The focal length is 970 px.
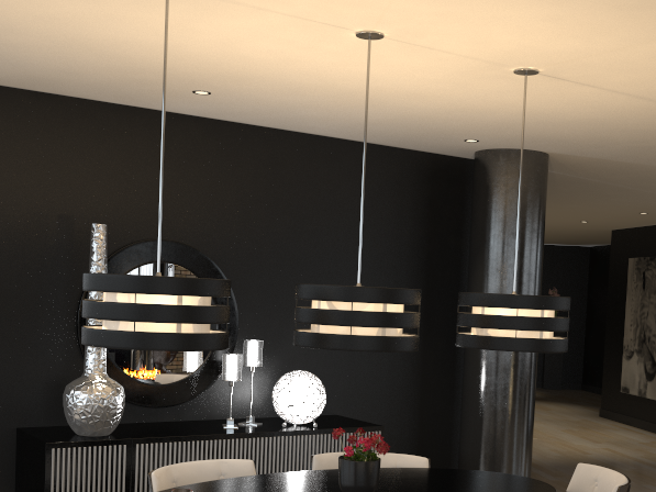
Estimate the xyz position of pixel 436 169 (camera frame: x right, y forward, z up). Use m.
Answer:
(0.83, 7.44, 0.57)

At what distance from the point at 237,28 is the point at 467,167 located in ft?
12.1

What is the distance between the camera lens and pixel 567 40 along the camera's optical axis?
4.09 meters

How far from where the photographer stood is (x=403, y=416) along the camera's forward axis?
725 centimetres

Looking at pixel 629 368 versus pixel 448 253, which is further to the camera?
pixel 629 368

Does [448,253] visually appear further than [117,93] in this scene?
Yes

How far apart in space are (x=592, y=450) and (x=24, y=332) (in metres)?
6.98

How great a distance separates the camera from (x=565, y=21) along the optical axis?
12.6ft

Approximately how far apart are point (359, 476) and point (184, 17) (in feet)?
6.65

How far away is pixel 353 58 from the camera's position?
183 inches

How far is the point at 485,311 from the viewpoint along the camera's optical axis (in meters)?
4.49

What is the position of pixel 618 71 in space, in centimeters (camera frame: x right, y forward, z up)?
(136, 458, 81)

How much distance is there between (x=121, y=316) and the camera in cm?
341

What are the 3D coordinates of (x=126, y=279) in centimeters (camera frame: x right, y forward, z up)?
(-69, 341, -12)

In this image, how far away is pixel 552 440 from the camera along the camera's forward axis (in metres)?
11.2

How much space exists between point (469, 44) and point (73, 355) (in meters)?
3.12

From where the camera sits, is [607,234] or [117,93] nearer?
[117,93]

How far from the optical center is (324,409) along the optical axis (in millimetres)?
6871

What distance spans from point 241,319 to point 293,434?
0.92 meters

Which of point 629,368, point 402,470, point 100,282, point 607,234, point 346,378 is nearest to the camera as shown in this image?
point 100,282

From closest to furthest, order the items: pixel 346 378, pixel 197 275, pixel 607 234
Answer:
pixel 197 275, pixel 346 378, pixel 607 234

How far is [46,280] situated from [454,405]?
3.29 metres

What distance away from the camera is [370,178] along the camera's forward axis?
7.11 metres
